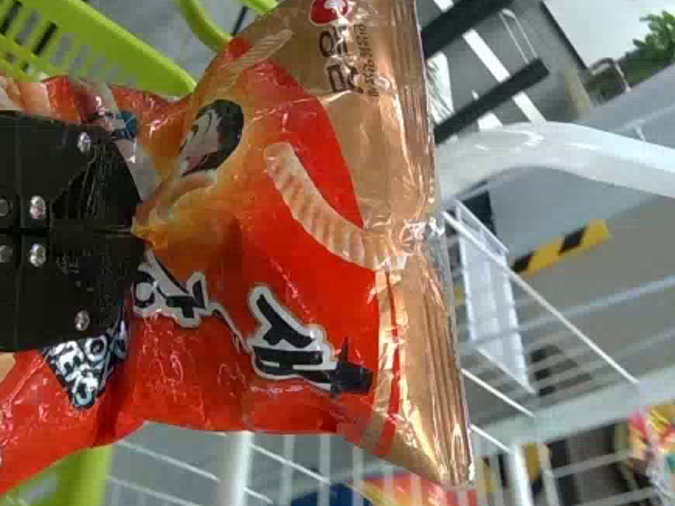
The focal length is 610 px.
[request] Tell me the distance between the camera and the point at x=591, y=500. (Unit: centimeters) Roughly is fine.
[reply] roughly 98 cm
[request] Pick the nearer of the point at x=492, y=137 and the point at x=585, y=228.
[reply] the point at x=492, y=137
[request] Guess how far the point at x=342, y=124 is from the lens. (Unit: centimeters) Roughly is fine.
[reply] roughly 17 cm
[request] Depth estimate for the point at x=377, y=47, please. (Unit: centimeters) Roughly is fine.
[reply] roughly 18 cm
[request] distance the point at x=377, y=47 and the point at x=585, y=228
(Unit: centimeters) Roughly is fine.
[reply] roughly 192 cm
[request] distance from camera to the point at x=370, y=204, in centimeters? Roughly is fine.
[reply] roughly 17 cm
